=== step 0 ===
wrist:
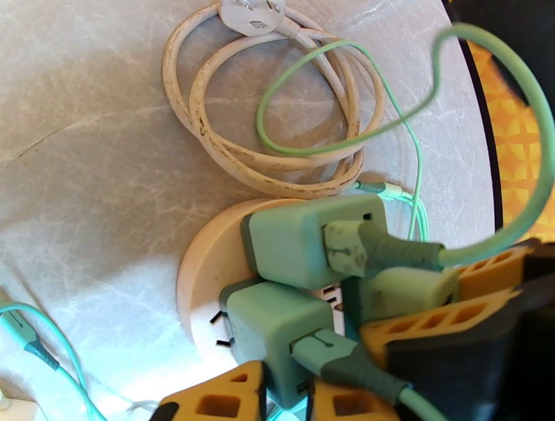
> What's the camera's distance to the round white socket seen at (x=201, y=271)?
11.1 cm
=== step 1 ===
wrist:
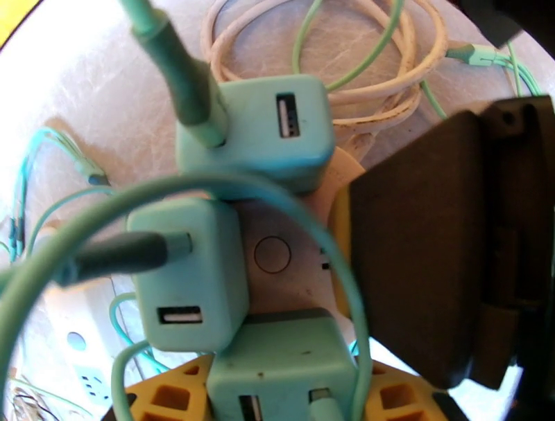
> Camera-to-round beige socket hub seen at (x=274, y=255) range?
11.2 cm
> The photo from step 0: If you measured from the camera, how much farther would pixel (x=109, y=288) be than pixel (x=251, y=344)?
2.5 cm
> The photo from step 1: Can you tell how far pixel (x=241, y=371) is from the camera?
6.5 cm
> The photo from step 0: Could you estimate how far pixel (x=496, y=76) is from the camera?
32.5 cm
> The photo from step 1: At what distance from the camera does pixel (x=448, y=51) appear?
12.3 cm
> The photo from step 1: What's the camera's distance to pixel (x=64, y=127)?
15.9 cm
